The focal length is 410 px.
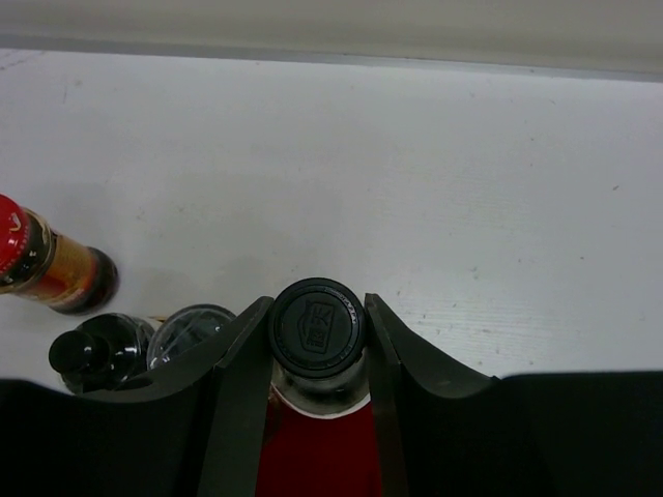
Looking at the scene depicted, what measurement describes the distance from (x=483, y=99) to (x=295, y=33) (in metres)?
0.24

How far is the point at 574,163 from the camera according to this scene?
1.396 feet

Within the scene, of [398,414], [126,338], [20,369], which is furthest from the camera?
[20,369]

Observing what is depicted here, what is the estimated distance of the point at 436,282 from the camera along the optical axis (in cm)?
38.7

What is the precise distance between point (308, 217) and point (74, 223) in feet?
0.80

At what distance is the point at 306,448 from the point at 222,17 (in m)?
0.48

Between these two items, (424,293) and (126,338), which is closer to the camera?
(126,338)

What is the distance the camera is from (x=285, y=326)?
0.12 m

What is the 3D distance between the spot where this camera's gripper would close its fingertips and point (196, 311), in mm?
127

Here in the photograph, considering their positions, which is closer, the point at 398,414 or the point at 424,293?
the point at 398,414

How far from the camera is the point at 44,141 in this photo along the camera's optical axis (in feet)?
1.48

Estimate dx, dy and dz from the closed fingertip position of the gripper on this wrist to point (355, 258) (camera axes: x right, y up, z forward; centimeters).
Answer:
(2.7, 1.3, 24.7)

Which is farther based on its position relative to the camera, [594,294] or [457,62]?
[457,62]

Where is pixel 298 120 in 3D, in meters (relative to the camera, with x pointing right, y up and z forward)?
(-0.038, 0.146, 0.451)

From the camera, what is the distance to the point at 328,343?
12.3 cm

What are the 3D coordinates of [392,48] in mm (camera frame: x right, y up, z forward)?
(72, 248, 492)

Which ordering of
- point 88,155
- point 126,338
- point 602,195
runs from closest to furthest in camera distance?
point 126,338 < point 602,195 < point 88,155

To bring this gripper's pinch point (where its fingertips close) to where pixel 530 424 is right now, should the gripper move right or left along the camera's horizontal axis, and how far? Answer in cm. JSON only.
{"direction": "right", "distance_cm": 2.0}

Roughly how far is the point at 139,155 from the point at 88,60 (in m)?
0.16

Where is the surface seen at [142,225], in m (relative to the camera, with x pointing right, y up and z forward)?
(-0.195, 0.027, 0.414)

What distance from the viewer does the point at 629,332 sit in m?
0.37

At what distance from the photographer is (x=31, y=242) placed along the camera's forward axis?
11.02 inches

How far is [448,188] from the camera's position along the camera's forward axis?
419 mm

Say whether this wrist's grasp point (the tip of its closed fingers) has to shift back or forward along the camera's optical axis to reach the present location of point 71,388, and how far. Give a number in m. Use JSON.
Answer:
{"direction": "forward", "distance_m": 0.107}

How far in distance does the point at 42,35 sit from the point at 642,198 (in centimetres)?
73.1

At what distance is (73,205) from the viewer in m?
0.42

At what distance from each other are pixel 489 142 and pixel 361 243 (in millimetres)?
182
